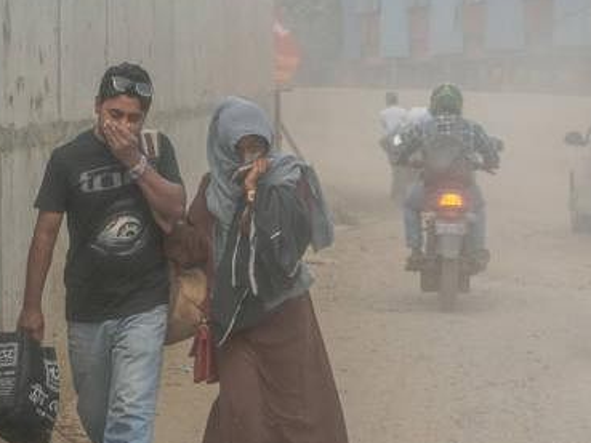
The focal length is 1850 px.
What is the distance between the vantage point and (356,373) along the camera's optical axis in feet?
33.1

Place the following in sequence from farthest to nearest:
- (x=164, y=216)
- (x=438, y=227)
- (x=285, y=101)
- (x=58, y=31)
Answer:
(x=285, y=101) → (x=438, y=227) → (x=58, y=31) → (x=164, y=216)

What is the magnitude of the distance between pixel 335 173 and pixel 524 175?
3199mm

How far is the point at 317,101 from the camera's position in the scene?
45.7m

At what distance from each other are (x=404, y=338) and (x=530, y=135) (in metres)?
25.2

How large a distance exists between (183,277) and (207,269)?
0.29 feet

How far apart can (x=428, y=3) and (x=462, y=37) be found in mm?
3166

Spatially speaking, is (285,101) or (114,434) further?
(285,101)

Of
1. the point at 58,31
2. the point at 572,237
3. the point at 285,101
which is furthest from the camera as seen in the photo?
the point at 285,101

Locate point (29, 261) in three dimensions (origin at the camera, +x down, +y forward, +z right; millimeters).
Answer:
(126, 5876, -839)

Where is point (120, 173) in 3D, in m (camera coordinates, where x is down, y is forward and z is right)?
(-0.15, 5.82, -0.55)

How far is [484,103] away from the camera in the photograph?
128 ft

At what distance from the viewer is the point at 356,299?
539 inches

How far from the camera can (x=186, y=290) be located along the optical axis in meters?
6.13

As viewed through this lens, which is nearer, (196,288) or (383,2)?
(196,288)

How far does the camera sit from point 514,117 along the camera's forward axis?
37.7 m

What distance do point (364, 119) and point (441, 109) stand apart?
30766 millimetres

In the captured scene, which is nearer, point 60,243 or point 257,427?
point 257,427

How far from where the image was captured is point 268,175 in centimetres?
587

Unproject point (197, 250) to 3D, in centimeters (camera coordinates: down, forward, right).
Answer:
(9, 601, -32)

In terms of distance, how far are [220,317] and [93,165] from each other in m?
0.64

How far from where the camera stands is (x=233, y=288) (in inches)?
233

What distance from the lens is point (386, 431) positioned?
330 inches
